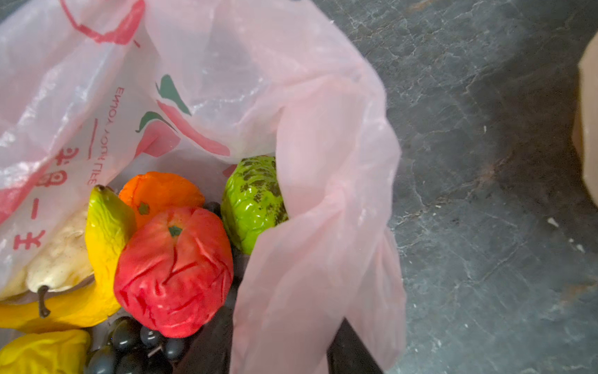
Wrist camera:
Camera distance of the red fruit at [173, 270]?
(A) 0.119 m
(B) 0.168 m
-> (A) 0.119 m
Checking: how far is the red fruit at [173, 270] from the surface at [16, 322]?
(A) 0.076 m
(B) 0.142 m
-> (B) 0.142 m
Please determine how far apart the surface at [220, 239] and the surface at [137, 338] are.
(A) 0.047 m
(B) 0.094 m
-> (B) 0.094 m
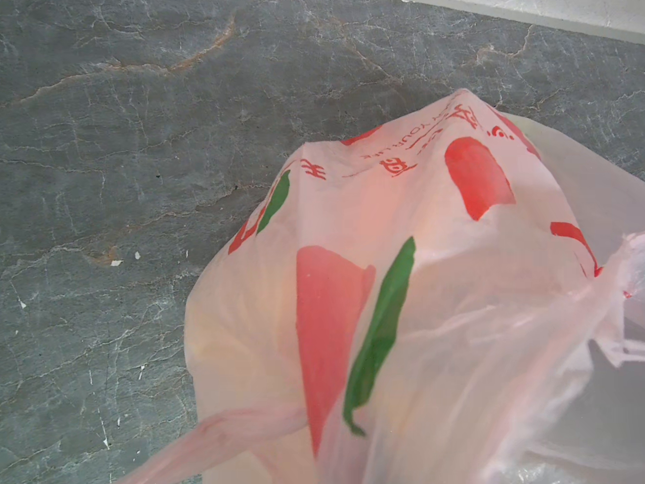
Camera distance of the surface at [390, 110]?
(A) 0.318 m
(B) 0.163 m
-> (A) 0.318 m
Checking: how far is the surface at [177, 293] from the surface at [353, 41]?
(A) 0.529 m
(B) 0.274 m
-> (B) 0.274 m
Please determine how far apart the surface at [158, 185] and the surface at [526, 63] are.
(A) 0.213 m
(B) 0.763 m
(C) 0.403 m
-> (C) 0.403 m
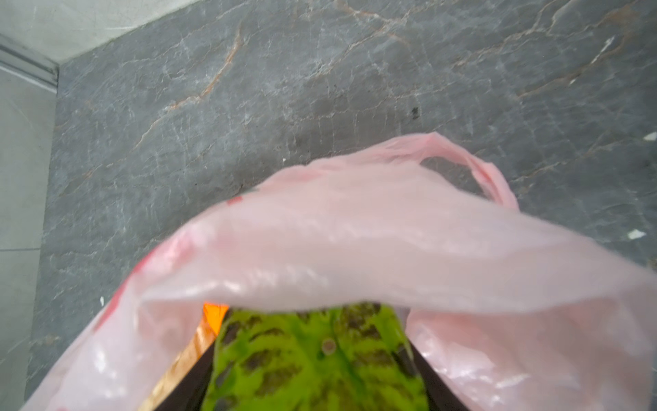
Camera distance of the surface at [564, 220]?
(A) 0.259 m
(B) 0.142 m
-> (B) 0.142 m
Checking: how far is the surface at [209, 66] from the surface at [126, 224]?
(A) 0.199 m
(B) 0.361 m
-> (A) 0.199 m
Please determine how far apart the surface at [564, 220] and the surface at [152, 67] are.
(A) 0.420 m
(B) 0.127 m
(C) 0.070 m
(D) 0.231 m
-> (A) 0.420 m
